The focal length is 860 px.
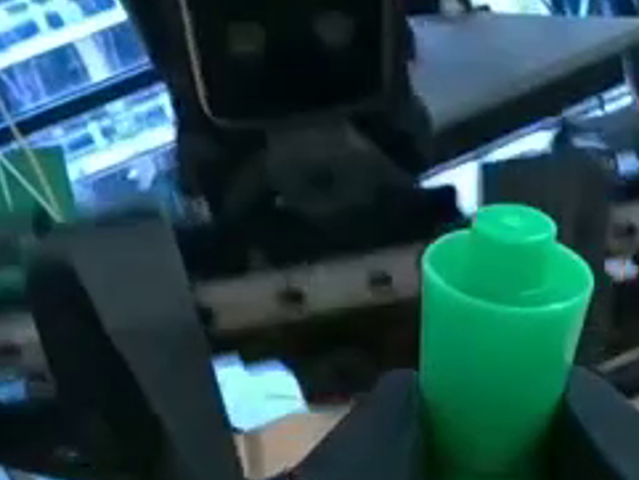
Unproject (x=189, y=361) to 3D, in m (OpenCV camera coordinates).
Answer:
(-0.022, 0.022, 0.154)

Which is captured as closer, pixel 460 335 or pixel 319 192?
pixel 460 335

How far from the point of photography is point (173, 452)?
141mm

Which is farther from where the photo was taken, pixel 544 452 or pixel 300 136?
pixel 300 136

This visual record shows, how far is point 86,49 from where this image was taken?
11.631ft

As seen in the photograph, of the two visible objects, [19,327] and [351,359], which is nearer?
[19,327]

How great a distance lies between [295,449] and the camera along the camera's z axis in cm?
70.1

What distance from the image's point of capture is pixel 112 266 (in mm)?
166

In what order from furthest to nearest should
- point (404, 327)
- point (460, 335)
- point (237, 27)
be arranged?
1. point (404, 327)
2. point (237, 27)
3. point (460, 335)

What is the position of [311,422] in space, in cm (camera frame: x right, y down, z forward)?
(-0.5, 15.4, 72.6)

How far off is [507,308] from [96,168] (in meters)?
3.664

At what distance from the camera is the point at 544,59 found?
3.264 feet

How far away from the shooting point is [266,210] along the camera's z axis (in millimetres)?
194

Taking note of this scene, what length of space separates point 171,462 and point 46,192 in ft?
11.738

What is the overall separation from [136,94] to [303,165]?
3.564 meters

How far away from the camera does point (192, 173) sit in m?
0.197

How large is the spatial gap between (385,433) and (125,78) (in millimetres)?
3675

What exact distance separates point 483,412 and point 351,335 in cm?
11.7

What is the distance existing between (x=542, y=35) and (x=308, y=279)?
1.011 m

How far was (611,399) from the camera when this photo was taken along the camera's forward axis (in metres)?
0.091

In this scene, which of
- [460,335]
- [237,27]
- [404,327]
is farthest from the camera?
[404,327]

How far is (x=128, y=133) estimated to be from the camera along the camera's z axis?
143.65 inches

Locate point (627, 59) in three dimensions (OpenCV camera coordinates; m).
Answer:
(0.373, -0.218, 1.010)
